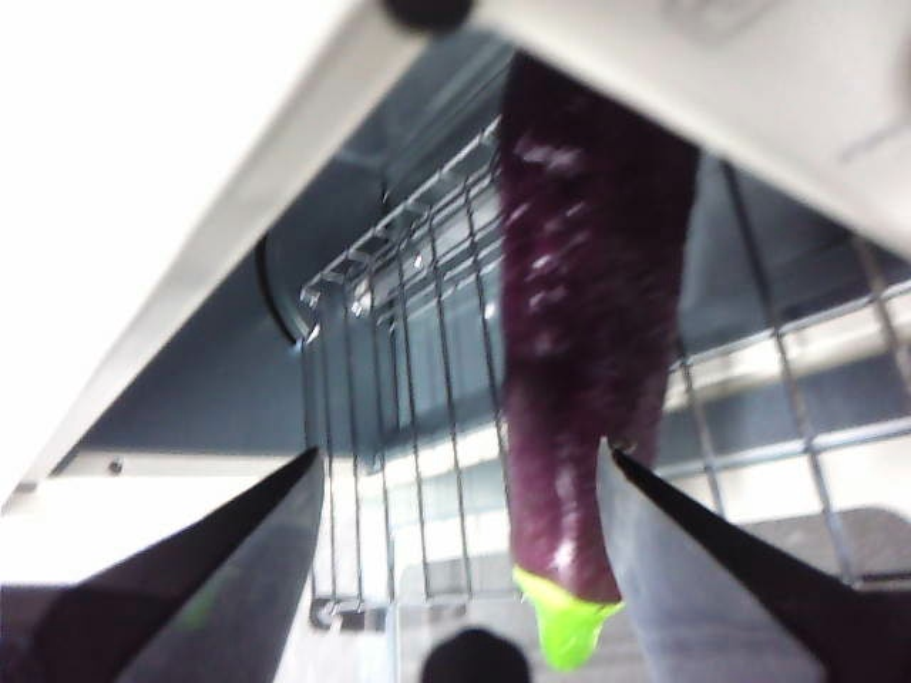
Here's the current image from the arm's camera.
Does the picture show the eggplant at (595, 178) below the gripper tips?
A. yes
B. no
B
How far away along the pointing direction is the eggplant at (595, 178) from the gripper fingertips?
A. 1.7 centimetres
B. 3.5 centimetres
A
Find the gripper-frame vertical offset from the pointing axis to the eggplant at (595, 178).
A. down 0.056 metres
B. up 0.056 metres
B
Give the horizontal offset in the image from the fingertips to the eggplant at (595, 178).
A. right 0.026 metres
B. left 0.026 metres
A
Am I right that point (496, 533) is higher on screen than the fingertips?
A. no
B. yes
A
